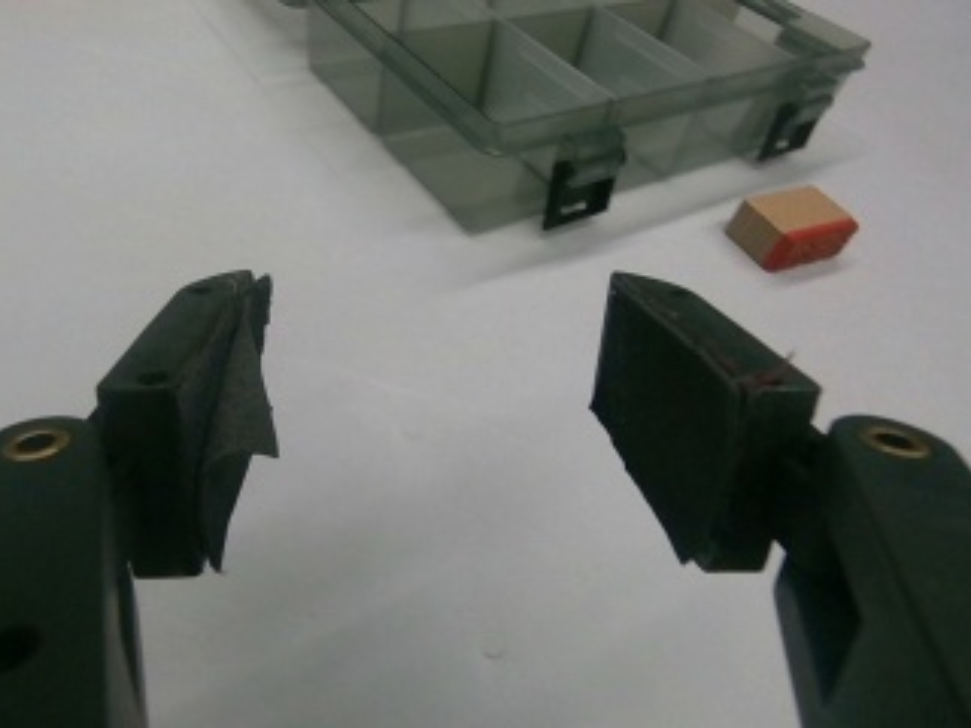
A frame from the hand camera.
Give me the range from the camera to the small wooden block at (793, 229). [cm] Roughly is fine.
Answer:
Maybe 22 cm.
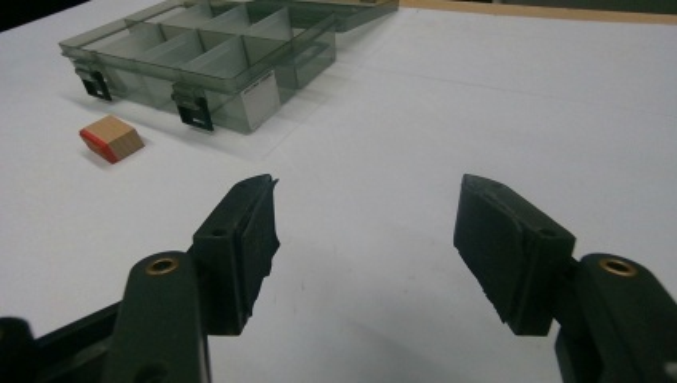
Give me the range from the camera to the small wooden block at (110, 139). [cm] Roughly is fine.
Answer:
Maybe 22 cm.
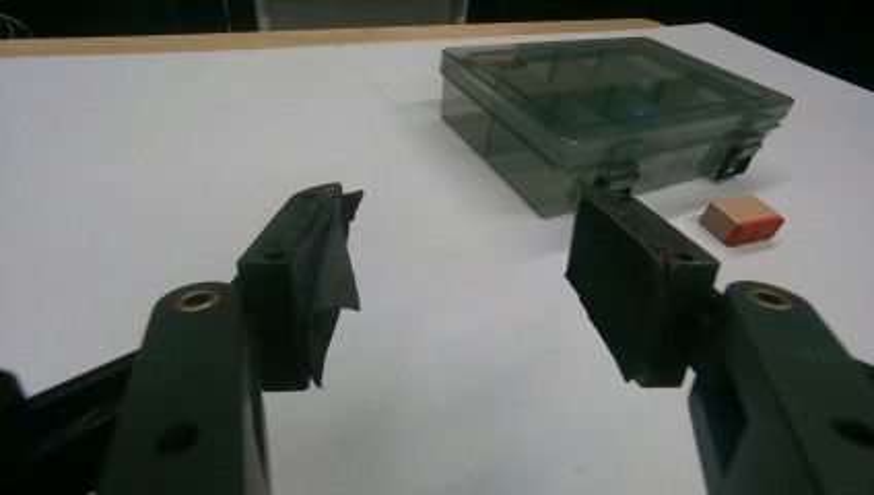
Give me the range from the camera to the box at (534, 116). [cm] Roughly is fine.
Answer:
Maybe 23 cm.
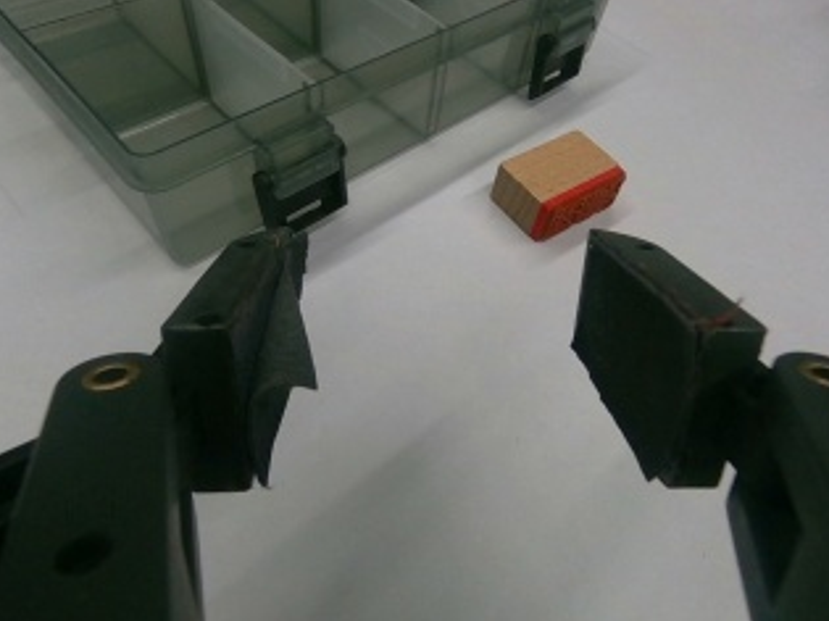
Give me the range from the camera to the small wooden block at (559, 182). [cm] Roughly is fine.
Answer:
Maybe 18 cm.
